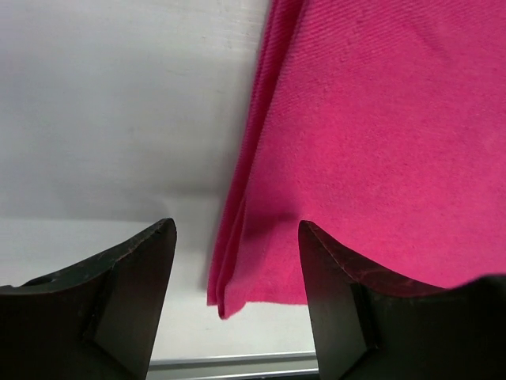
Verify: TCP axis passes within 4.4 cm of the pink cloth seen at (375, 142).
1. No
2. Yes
1. No
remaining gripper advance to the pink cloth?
2.2 cm.
